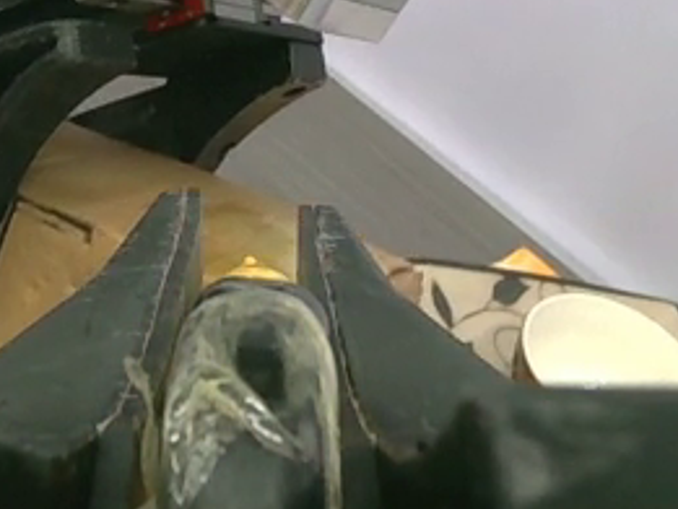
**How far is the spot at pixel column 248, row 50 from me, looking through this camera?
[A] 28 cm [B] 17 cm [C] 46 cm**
A

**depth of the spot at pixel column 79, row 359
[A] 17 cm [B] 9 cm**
B

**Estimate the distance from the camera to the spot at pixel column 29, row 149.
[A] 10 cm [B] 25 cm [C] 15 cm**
B

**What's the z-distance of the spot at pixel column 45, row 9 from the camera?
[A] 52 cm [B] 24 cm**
B

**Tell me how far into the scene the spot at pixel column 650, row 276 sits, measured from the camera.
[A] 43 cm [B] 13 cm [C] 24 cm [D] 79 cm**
D

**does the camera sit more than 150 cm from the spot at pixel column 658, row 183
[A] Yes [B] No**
B

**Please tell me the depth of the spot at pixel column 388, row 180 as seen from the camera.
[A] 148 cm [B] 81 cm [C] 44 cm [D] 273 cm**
B

